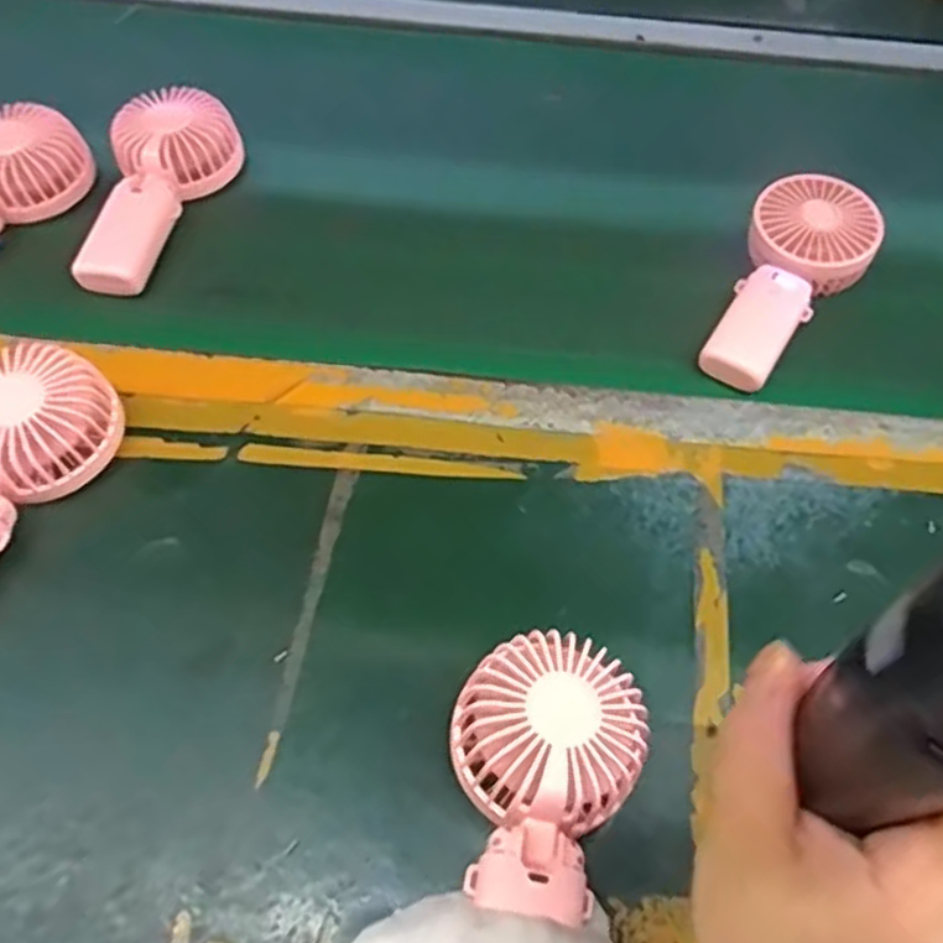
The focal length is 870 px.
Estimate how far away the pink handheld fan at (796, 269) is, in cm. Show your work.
Edges: (840, 178), (734, 389)
True size ≈ 16.2 cm
Size in the image = √((840 − 734)² + (389 − 178)²) = 236 px
Distance = focal length × true size / size in the image = 870 × 16.2 / 236 = 59.7 cm
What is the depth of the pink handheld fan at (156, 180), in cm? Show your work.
Edges: (220, 100), (73, 279)
True size ≈ 16.8 cm
Size in the image = √((220 − 73)² + (279 − 100)²) = 232 px
Distance = focal length × true size / size in the image = 870 × 16.8 / 232 = 63.0 cm
